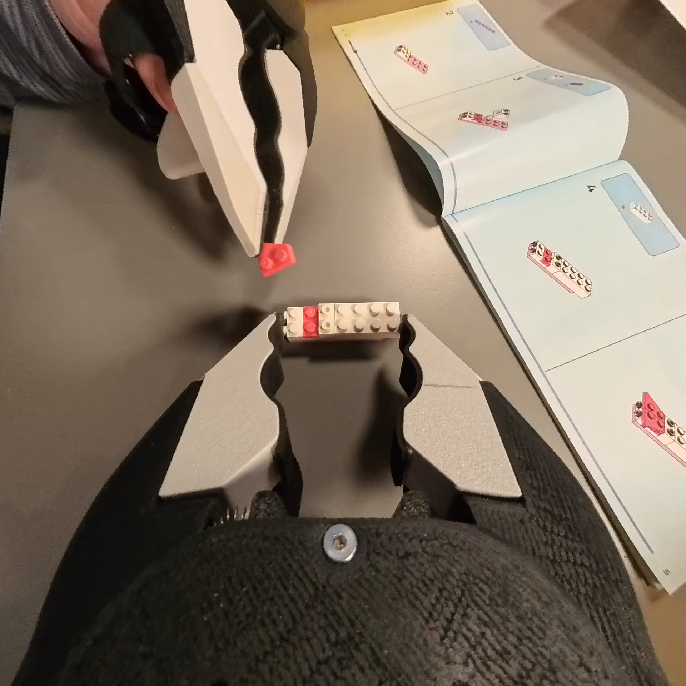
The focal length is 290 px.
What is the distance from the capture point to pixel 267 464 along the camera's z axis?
6.9cm

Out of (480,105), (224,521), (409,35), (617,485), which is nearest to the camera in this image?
(224,521)

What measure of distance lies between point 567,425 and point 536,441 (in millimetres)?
89

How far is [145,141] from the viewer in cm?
19.1

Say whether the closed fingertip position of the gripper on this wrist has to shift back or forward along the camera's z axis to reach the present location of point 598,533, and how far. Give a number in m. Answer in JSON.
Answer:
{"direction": "back", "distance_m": 0.099}

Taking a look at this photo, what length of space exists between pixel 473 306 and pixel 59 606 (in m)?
0.173

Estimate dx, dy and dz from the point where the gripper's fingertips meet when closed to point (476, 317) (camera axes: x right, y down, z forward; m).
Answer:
(0.072, 0.000, 0.002)

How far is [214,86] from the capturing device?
103 mm

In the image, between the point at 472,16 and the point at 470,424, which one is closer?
the point at 470,424

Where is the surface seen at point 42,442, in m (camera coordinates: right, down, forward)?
(-0.141, 0.047, 0.135)

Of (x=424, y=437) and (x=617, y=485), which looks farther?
(x=617, y=485)

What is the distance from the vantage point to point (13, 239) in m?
0.168

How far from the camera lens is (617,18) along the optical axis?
22.9 cm

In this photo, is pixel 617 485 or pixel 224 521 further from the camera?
pixel 617 485

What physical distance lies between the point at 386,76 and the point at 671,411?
269 mm

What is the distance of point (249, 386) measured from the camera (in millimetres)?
90

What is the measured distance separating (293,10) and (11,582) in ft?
0.941

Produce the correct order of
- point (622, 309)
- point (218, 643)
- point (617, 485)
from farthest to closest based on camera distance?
point (622, 309) > point (617, 485) > point (218, 643)

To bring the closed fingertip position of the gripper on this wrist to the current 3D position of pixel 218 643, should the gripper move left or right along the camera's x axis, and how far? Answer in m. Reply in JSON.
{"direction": "left", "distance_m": 0.017}

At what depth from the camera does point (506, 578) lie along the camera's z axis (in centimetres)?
4.6

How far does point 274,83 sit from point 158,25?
0.149 ft

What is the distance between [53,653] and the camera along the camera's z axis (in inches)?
1.65

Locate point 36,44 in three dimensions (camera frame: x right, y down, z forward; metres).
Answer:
(-0.166, -0.162, 0.156)

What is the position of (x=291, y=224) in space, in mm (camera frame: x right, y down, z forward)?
(-31, -71, 172)

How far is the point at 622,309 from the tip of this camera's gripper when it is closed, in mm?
151

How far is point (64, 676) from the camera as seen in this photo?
38 millimetres

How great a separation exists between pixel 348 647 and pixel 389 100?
267 mm
